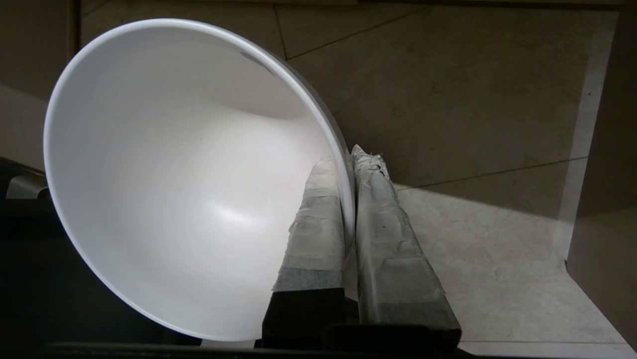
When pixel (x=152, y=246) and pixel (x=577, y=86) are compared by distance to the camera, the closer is pixel (x=152, y=246).
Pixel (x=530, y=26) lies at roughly 55.2 centimeters from the camera.
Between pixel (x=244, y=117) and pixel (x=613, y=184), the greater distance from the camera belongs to pixel (x=613, y=184).
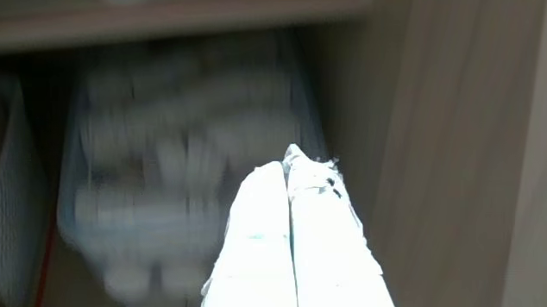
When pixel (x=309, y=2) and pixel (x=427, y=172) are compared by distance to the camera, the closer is pixel (x=427, y=172).
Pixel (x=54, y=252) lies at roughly 82.4 centimeters from the camera.
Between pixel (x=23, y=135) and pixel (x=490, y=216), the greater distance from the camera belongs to pixel (x=23, y=135).
